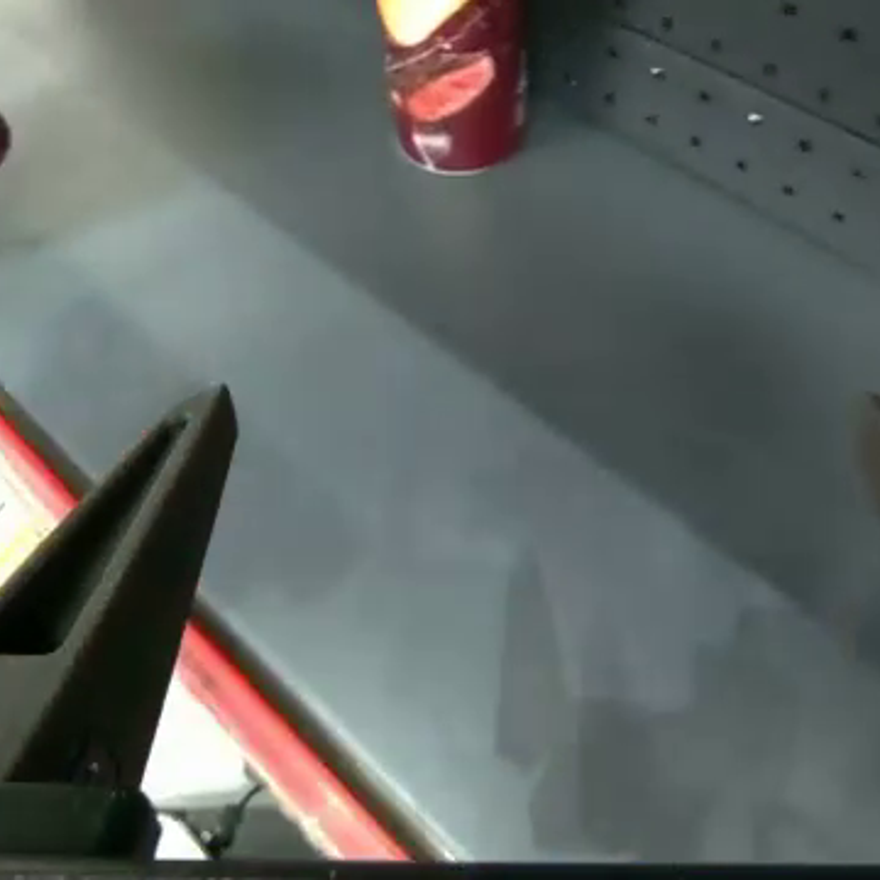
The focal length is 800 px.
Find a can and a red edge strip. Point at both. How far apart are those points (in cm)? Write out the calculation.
Can: at (453, 37), depth ~ 33.8 cm
Red edge strip: at (343, 829), depth ~ 26.6 cm
Offset in the image plane ~ 30.4 cm
Depth offset = 33.8 - 26.6 = 7.2 cm
Total distance = sqrt(offset in the image plane**2 + depth offset**2) = sqrt(30.4**2 + 7.2**2) = 31.2 cm
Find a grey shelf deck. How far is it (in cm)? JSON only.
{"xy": [551, 573], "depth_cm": 29.8}
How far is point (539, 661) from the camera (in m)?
0.281
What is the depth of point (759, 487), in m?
0.313
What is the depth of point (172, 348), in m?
0.356
